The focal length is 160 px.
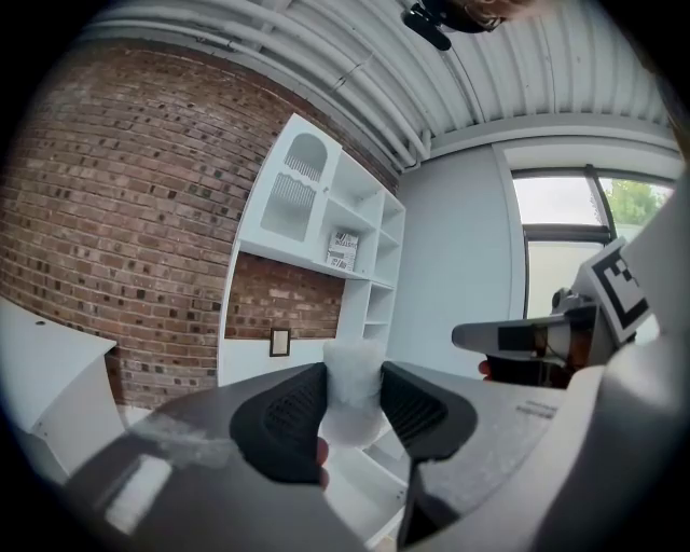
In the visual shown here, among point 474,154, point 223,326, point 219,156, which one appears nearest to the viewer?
point 223,326

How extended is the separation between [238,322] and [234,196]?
0.652m

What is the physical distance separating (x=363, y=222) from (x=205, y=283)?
0.892 metres

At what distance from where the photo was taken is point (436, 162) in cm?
138.1

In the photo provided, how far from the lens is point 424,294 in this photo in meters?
1.253

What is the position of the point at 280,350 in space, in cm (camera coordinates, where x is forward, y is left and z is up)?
(78.4, 35.7, -39.6)

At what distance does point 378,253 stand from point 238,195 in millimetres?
1012

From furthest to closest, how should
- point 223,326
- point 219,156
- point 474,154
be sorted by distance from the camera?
point 474,154 > point 219,156 > point 223,326

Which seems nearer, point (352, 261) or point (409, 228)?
point (352, 261)

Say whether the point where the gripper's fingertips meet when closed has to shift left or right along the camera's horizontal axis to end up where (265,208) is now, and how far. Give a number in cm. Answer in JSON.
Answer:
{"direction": "left", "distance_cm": 30.4}

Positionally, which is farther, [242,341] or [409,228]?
[409,228]

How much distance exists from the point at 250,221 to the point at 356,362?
0.576 meters

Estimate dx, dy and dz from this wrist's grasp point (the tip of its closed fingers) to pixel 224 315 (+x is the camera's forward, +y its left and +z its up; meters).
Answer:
(0.349, 0.419, -0.076)

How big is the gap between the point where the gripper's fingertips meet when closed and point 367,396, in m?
0.031

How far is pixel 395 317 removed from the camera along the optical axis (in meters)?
1.387

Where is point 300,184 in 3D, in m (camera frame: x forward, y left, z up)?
(0.605, 0.197, 0.379)

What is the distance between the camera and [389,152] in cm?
129.0

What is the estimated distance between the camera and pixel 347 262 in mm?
986

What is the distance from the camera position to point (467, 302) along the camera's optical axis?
1010 millimetres

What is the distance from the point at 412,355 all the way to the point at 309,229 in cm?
120.9

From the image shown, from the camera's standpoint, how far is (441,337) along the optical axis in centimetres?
107.9

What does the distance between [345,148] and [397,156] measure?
549 mm

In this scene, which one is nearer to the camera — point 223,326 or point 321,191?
point 223,326

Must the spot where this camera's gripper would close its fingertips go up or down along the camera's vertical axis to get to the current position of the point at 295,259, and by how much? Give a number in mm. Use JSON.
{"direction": "up", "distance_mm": 129}

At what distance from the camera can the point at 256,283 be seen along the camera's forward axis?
79.1 cm

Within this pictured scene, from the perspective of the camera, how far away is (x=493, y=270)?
921 mm

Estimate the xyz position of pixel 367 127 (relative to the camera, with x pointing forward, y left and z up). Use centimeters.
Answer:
(108.4, -16.1, 125.8)
